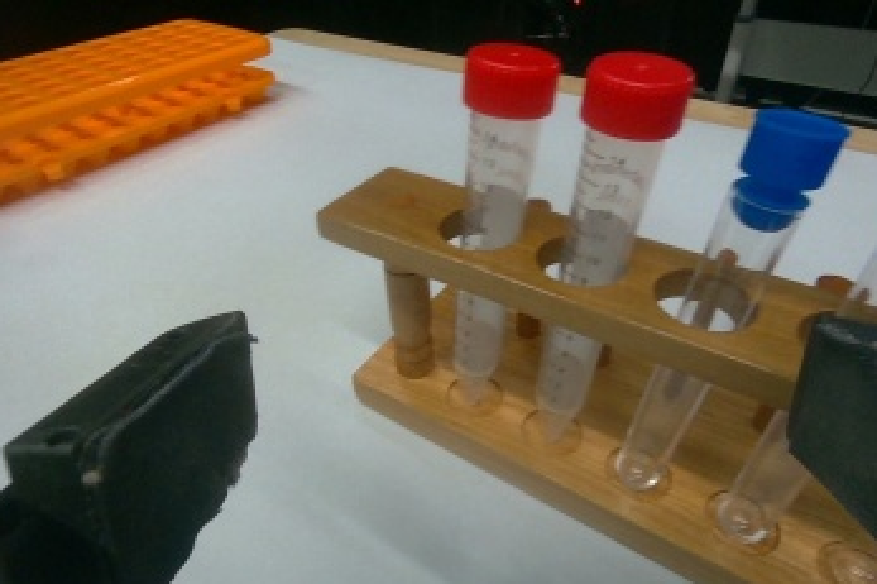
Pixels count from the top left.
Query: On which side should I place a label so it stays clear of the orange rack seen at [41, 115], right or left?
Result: right
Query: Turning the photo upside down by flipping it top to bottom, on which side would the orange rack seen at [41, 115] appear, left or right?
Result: left
